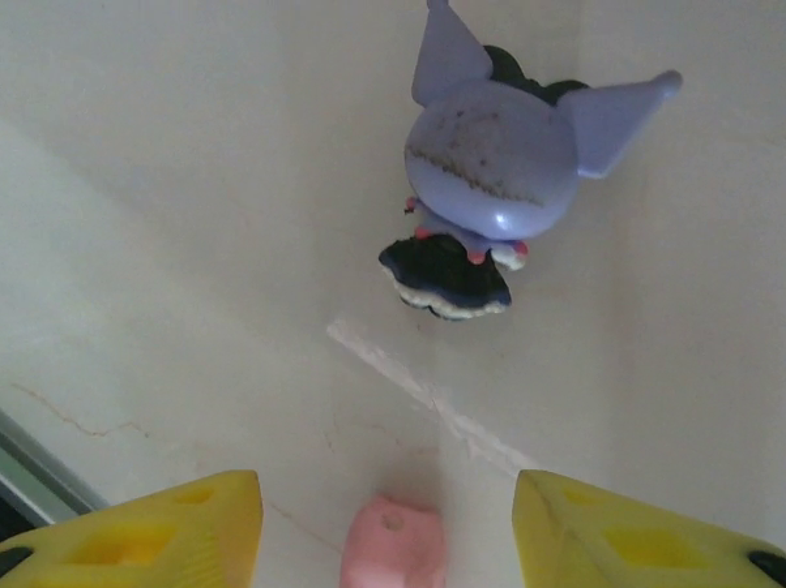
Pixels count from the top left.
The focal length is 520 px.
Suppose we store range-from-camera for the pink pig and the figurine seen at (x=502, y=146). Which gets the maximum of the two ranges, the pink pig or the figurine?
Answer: the pink pig
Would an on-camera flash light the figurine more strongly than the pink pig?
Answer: yes
